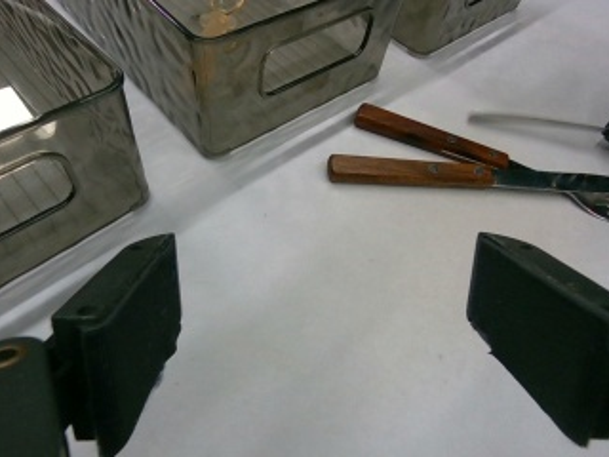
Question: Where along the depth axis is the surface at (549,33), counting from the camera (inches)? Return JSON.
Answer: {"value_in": 14.7}

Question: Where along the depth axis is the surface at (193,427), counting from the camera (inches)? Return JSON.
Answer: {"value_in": 6.4}

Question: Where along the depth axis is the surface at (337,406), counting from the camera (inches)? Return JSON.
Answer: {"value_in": 6.8}

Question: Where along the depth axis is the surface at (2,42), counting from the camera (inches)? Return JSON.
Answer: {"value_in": 10.5}

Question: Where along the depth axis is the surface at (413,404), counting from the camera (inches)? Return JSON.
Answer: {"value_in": 7.0}

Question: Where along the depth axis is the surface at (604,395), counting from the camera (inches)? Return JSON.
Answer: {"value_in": 2.7}

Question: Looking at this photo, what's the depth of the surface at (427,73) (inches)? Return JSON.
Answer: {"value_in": 12.4}

